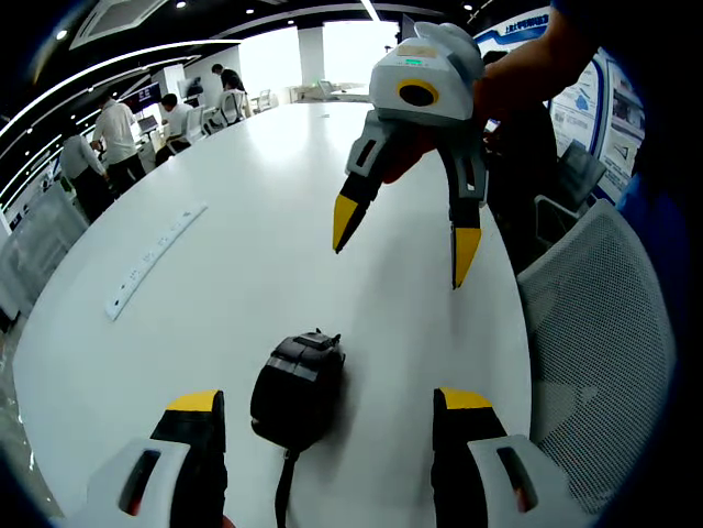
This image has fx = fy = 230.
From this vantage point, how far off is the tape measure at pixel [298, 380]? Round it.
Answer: I'd estimate 13 centimeters.
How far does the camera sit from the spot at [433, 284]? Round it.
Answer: Around 26 centimeters.
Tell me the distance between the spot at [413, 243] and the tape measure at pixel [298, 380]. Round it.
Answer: roughly 25 centimeters
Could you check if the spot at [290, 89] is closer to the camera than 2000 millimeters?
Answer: no
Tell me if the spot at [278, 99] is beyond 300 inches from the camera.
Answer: no
